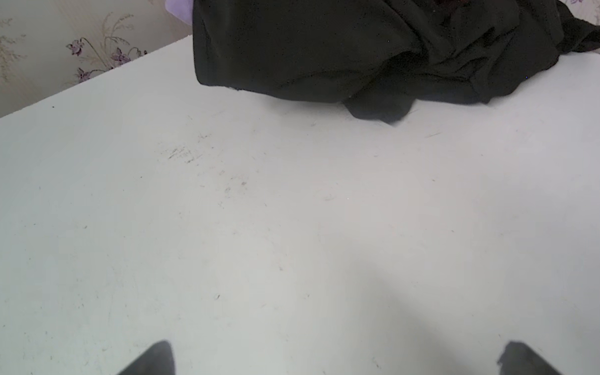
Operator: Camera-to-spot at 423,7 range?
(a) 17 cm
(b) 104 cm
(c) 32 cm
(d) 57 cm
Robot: (c)
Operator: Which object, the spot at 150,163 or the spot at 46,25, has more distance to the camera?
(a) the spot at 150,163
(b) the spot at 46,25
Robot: (b)
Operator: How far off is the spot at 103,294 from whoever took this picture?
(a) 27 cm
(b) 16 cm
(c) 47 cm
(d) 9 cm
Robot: (a)
